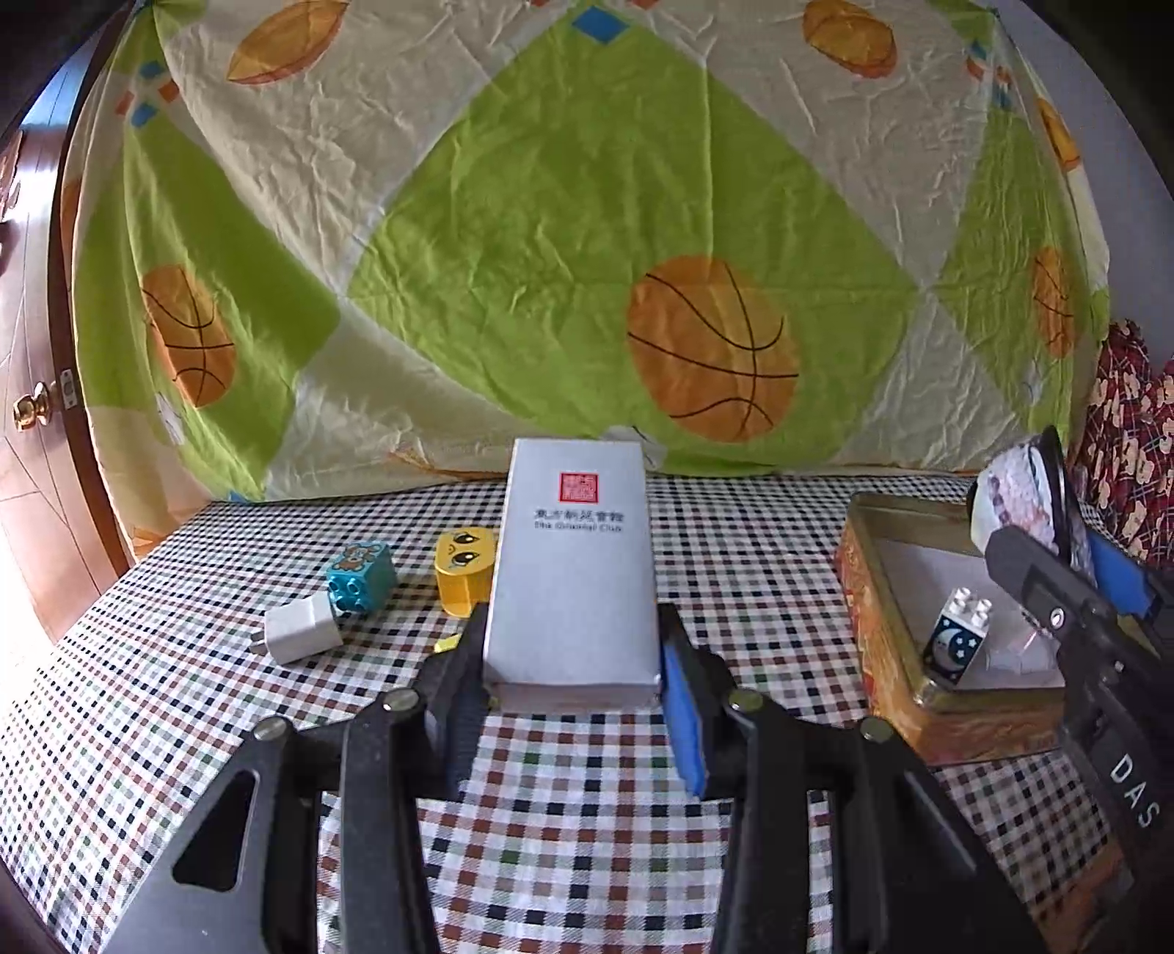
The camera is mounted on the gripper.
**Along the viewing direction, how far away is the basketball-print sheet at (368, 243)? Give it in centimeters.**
29.7 centimeters.

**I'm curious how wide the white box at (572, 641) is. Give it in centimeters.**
4.0 centimeters.

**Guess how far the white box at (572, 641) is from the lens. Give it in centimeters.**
9.9 centimeters.

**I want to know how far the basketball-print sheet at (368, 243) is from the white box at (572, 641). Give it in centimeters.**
35.7 centimeters.

